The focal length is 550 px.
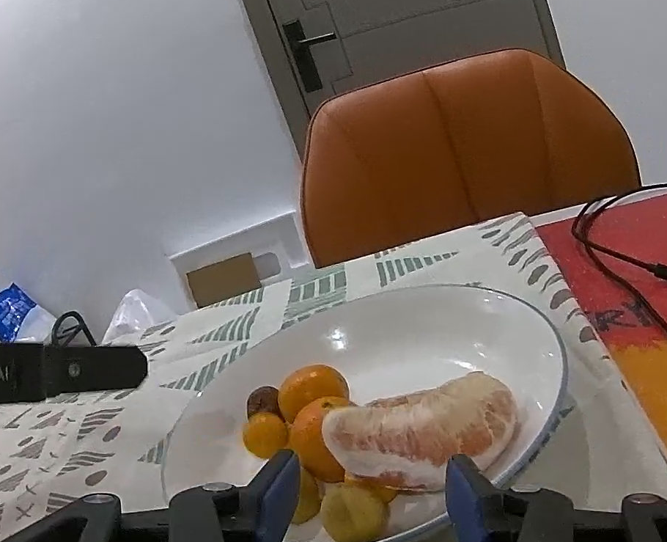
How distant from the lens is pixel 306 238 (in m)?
0.718

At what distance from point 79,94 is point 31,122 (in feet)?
0.740

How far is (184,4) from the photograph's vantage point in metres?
1.549

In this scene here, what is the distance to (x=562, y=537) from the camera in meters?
0.071

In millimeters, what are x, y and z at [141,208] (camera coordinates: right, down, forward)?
(-660, -224, 1797)

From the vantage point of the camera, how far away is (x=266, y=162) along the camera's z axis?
1723mm

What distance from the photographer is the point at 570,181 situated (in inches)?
28.26

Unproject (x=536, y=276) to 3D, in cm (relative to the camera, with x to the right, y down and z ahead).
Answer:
(13.4, 0.2, 34.6)

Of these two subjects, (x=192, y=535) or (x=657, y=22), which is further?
(x=657, y=22)

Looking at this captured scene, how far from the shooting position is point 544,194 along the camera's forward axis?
0.745 m

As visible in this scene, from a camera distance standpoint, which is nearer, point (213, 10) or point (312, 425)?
point (312, 425)

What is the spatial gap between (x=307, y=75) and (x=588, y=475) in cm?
159.0

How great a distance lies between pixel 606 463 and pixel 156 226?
1.791 m

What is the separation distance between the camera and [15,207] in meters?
1.811

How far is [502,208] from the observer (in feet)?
2.513

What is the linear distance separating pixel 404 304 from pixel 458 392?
4.23 inches

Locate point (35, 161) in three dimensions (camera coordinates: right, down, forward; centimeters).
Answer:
(-107.6, -41.8, 174.7)

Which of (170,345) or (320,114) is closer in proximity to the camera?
(170,345)

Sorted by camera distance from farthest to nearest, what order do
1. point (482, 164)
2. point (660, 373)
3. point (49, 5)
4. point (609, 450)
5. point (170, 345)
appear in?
point (49, 5) > point (482, 164) > point (170, 345) > point (660, 373) > point (609, 450)

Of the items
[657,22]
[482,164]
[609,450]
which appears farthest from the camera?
[657,22]

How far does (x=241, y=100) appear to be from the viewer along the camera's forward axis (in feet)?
5.437

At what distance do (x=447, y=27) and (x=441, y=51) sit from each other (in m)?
0.081

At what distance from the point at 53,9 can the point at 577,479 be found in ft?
6.548
